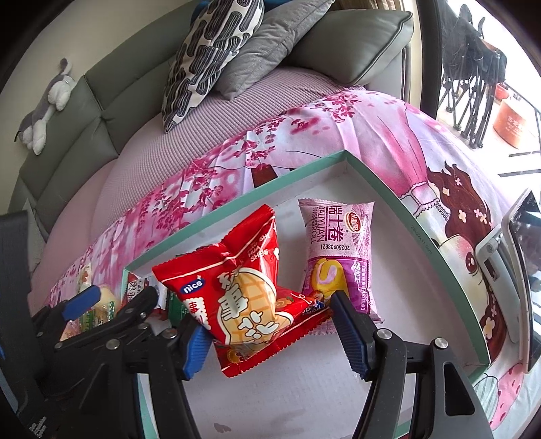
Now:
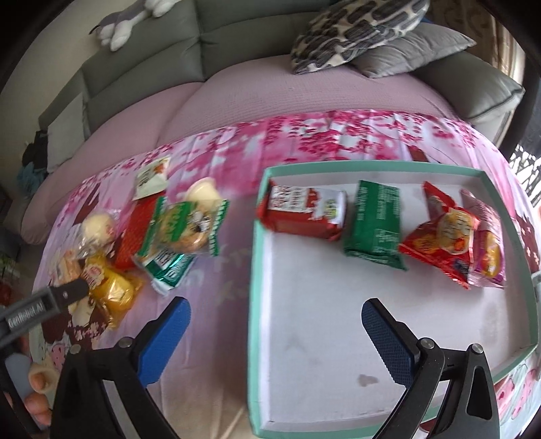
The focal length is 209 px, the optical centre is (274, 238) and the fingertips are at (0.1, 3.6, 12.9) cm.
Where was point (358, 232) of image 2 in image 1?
[170, 311]
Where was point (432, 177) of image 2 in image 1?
[270, 200]
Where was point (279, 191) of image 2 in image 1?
[131, 286]
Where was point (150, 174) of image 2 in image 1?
[80, 283]
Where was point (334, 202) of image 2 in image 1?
[157, 288]
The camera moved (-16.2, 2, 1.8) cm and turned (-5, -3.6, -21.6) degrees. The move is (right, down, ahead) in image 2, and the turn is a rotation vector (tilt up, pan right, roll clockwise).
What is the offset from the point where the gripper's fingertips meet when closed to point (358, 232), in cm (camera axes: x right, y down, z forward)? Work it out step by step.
Match in image 1: (170, 311)
Lens distortion: too large to triangulate
Estimated depth ≈ 15.1 cm
Right of the camera ≈ 6.5 cm
Down from the camera ≈ -0.4 cm
From the fingertips = (right, down, depth) - fingertips = (6.5, -0.4, 15.1) - (0.1, 3.6, 12.9) = (6.4, -4.0, 2.2) cm
Would closing now pinch that exact spot? no
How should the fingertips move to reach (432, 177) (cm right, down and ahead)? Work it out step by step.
Match in image 1: (270, 200)
Lens distortion: too large to triangulate
Estimated depth ≈ 18.4 cm
Right of the camera ≈ 18.5 cm
Down from the camera ≈ -7.1 cm
From the fingertips = (right, down, depth) - fingertips = (18.5, -7.1, 18.4) - (0.1, 3.6, 12.9) = (18.4, -10.7, 5.5) cm
Would closing now pinch that exact spot? no
